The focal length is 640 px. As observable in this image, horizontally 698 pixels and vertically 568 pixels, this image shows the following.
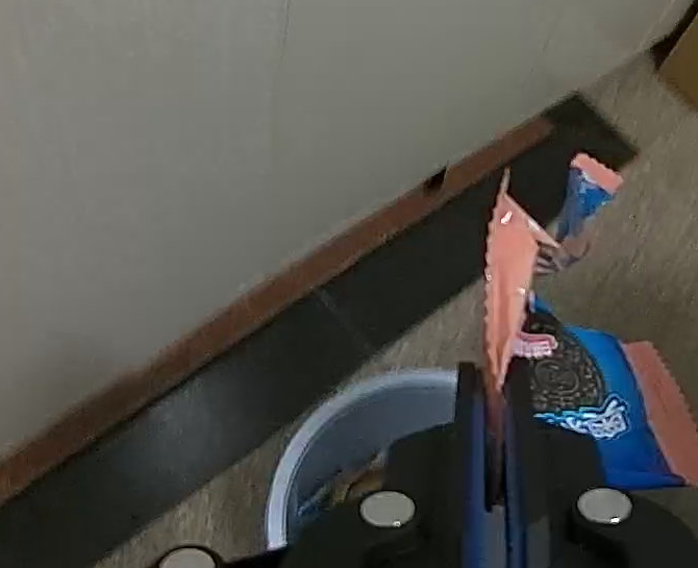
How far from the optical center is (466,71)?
2.081 feet

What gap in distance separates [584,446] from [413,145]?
0.640 meters

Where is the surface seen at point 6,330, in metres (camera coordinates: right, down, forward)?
(-0.273, 0.042, 0.455)

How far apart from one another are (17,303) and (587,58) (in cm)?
80.2

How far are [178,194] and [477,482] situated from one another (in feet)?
1.406

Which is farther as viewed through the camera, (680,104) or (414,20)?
(680,104)

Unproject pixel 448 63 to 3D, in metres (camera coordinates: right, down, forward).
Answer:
(0.093, -0.214, 0.593)

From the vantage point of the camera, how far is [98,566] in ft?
2.084

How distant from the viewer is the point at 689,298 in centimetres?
88.5

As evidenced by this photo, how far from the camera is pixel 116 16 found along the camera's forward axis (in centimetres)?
30.2

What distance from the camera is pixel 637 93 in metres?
1.064

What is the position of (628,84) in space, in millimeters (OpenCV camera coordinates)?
(513, -369, 1070)

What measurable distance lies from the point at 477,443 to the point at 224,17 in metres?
0.331

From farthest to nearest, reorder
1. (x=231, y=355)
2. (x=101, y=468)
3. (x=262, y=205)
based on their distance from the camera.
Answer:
(x=231, y=355), (x=101, y=468), (x=262, y=205)

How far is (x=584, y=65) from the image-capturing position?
0.862 meters

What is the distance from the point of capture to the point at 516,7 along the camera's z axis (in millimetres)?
583

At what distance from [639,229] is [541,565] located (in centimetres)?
96.3

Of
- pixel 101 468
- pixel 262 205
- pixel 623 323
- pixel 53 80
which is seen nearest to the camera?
pixel 53 80

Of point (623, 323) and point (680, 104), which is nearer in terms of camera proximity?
point (623, 323)

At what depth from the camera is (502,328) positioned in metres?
0.118

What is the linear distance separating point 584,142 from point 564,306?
12.40 inches

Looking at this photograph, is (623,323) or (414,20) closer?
(414,20)

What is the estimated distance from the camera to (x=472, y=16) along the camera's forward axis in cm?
54.2
